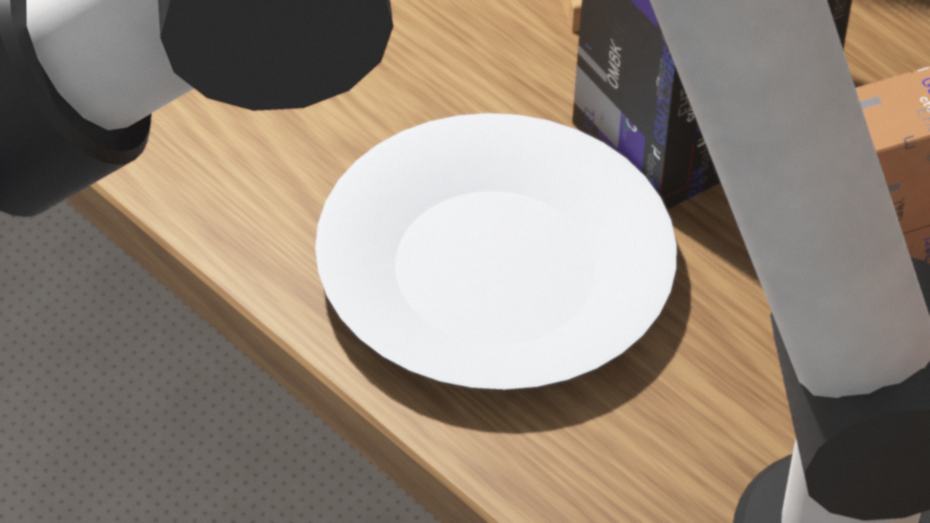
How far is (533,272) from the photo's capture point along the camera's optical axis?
1.264 meters

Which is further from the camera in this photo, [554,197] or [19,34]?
[554,197]

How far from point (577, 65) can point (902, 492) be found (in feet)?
0.977

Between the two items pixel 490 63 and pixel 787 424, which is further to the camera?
pixel 490 63

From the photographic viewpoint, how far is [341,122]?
4.332ft

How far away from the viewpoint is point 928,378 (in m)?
1.042

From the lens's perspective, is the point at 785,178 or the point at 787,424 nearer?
the point at 785,178

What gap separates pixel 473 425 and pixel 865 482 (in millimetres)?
206

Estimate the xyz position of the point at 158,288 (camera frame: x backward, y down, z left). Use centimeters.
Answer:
(-213.8, 1.8, 21.4)

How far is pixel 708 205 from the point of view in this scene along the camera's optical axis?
1.295 metres

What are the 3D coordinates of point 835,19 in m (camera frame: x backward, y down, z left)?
(-1.268, -0.100, -0.153)

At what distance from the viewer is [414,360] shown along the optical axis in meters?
1.217

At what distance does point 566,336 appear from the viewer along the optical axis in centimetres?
123.7

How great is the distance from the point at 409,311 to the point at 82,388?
34.15 inches

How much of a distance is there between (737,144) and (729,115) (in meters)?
0.015

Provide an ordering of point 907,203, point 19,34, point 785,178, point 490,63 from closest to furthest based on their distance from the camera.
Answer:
point 19,34 → point 785,178 → point 907,203 → point 490,63

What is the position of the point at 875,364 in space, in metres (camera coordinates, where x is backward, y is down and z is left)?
(-1.028, 0.034, -0.138)

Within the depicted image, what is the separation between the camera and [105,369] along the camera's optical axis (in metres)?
2.090

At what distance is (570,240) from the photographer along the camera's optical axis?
1.276 metres

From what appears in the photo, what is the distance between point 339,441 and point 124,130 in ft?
3.818

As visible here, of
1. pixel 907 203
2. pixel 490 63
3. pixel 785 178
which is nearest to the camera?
pixel 785 178

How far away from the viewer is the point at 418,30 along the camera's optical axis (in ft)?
4.453
